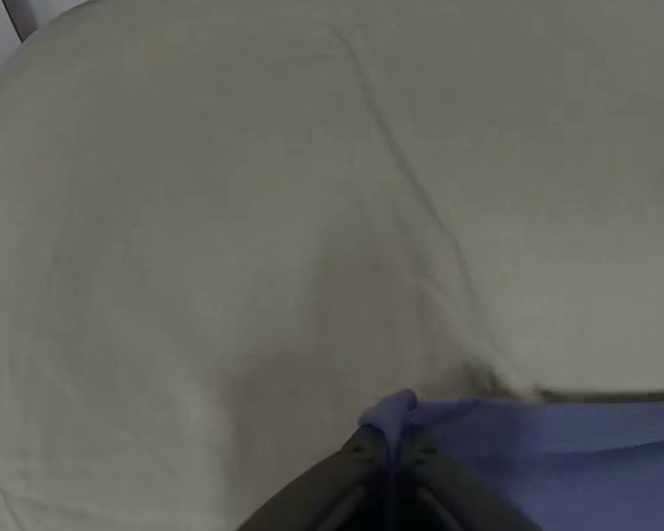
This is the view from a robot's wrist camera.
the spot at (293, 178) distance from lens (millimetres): 200
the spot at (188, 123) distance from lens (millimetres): 246
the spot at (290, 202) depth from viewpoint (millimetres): 192
